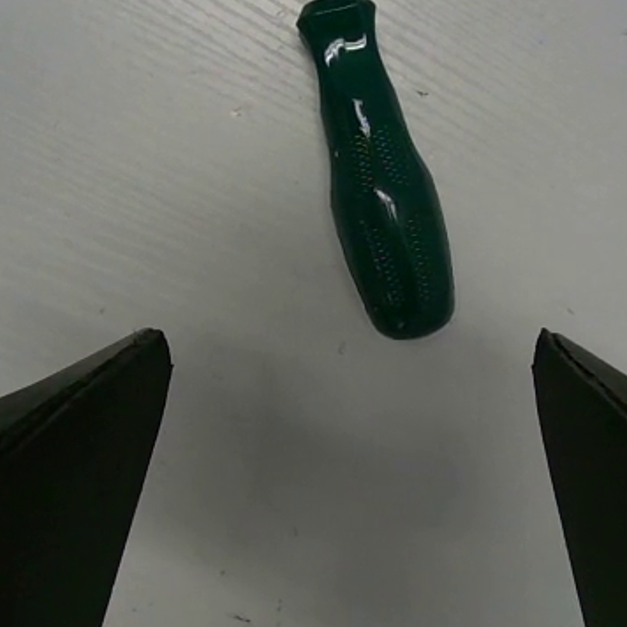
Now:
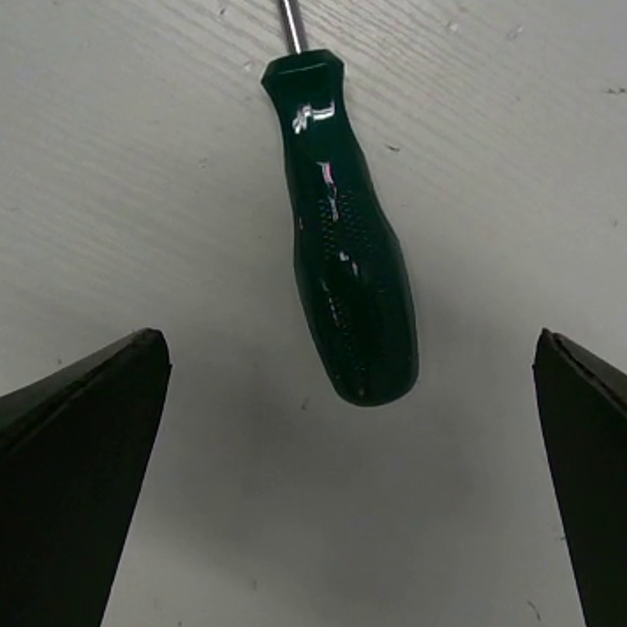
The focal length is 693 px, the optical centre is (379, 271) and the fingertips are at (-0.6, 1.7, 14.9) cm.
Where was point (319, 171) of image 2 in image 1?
[353, 108]
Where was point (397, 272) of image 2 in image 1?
[431, 204]
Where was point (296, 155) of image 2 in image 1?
[330, 88]
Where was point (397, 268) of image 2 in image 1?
[431, 201]
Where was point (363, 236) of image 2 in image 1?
[398, 171]
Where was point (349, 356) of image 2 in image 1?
[388, 287]
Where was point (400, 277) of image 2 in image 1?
[434, 209]
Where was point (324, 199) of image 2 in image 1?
[360, 135]
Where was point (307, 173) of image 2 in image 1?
[341, 107]
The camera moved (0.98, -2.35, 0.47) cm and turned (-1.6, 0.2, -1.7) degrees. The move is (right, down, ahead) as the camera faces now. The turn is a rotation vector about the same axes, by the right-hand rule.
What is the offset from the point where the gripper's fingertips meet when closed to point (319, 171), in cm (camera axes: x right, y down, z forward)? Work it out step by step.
In image 1: (353, 108)
Lens distortion: small
With the camera's turn undone = (353, 108) rotated by (1.6, -0.2, 1.7) degrees = (356, 87)
Disparity in y = 87 - 171 = -84 px
Pixels from centre = 87 - 271 = -184 px
Depth = (focal length · move down - pixels from centre · move ahead) / disparity = (693 · (-2.35) - (-184) · 0.47) / (-84) = (-1628.55 - (-86.48)) / (-84) = -1542.07 / (-84) = 18.4 cm
Right of the camera = (x - centre x) · depth / focal length = (319 - 379) · 18.4 / 693 = -1.6 cm
Down from the camera = (y - centre y) · depth / focal length = (171 - 271) · 18.4 / 693 = -2.7 cm
From the fingertips = (right, down, depth) - fingertips = (-1.6, -2.7, 18.4) - (-0.6, 1.7, 14.9) = (-1.0, -4.4, 3.5) cm
Between the fingers? no
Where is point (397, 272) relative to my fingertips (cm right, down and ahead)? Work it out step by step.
In image 1: (431, 204)
Lens distortion: small
With the camera's turn undone = (431, 204) rotated by (1.6, -0.2, 1.7) degrees = (431, 186)
Disparity in y = 186 - 272 = -86 px
Pixels from centre = 186 - 271 = -85 px
Depth = (focal length · move down - pixels from centre · move ahead) / disparity = (693 · (-2.35) - (-85) · 0.47) / (-86) = (-1628.55 - (-39.95)) / (-86) = -1588.6 / (-86) = 18.5 cm
Right of the camera = (x - centre x) · depth / focal length = (397 - 379) · 18.5 / 693 = 0.5 cm
Down from the camera = (y - centre y) · depth / focal length = (272 - 271) · 18.5 / 693 = 0.0 cm
From the fingertips = (right, down, depth) - fingertips = (0.5, 0.0, 18.5) - (-0.6, 1.7, 14.9) = (1.1, -1.7, 3.6) cm
Between the fingers? no
